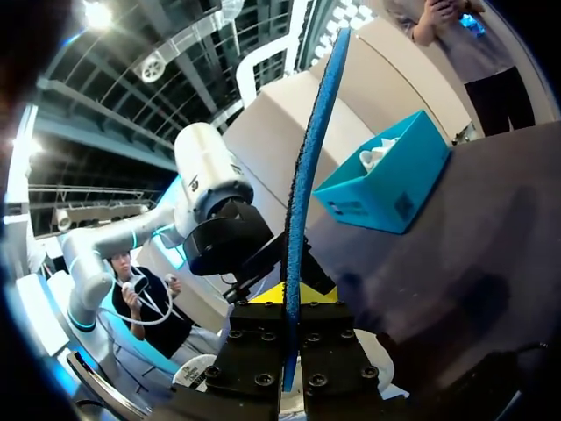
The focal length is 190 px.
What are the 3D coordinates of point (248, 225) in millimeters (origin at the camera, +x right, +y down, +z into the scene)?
(-47, 11, 193)

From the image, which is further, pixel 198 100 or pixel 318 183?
pixel 198 100

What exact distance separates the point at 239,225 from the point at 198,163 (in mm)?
127

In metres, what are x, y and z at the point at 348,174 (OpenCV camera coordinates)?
(0.213, -0.156, 0.671)

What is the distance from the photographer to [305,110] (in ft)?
5.14

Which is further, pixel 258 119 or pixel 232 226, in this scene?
pixel 258 119

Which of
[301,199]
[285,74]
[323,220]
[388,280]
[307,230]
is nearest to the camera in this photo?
[301,199]

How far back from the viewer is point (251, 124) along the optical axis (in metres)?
1.64

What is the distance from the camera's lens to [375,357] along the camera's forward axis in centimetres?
10.5

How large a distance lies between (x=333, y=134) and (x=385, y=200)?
154.1cm

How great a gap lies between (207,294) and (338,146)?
2.15 meters

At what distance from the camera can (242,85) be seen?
13.320 feet

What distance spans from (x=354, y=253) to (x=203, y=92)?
19.078ft

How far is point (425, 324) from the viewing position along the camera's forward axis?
0.15 meters

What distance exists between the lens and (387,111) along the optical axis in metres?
1.62

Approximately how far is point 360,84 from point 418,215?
1.99 meters

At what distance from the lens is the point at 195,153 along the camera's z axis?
9.38 inches

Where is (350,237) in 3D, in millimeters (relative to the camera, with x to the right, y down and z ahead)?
(160, 59, 494)

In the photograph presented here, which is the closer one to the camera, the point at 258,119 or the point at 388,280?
the point at 388,280

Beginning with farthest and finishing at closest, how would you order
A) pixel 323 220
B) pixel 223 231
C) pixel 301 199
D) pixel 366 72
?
1. pixel 366 72
2. pixel 323 220
3. pixel 223 231
4. pixel 301 199

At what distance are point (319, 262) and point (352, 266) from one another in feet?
0.50

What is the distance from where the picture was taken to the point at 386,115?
1645 millimetres

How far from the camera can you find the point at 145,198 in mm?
5267
